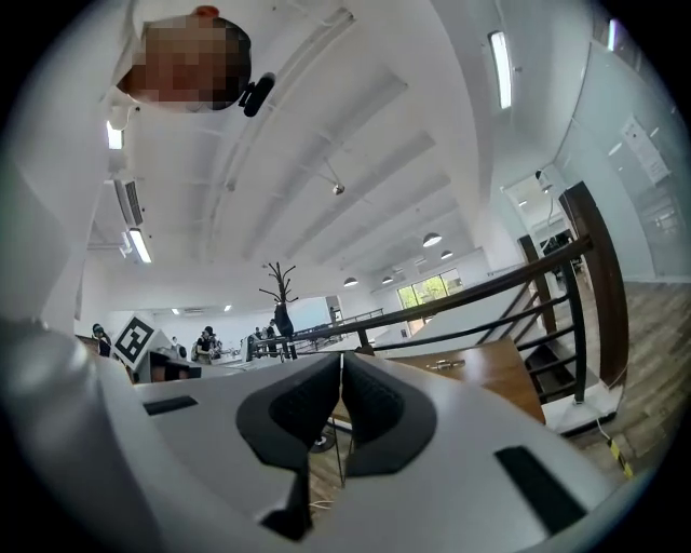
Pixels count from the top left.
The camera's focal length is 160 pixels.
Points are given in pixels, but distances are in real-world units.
**how far apart point (x=258, y=214) and point (x=310, y=131)**
2.34 metres

**How much distance separates the camera from point (x=383, y=208)?**
4.63 metres

**Say the depth of point (x=383, y=158).**
3.02 metres

